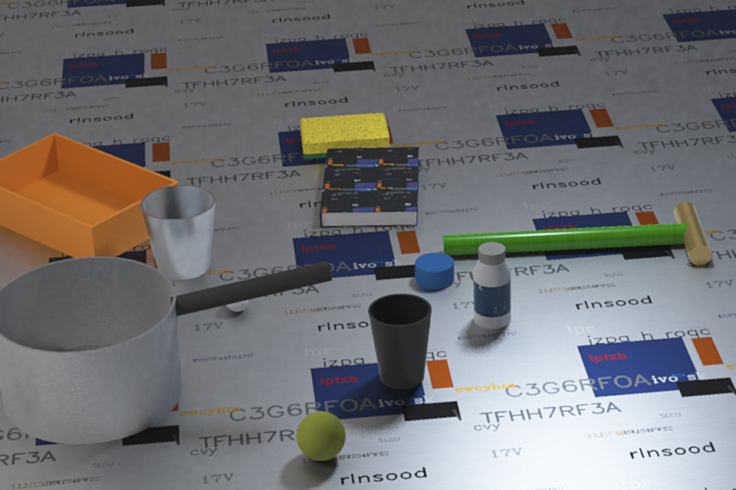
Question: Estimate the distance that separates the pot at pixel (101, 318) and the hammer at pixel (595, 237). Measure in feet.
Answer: I get 2.0 ft.

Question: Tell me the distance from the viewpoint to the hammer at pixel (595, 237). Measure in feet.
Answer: Roughly 8.1 ft.

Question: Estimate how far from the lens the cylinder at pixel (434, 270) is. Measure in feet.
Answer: The cylinder at pixel (434, 270) sits about 7.9 ft away.

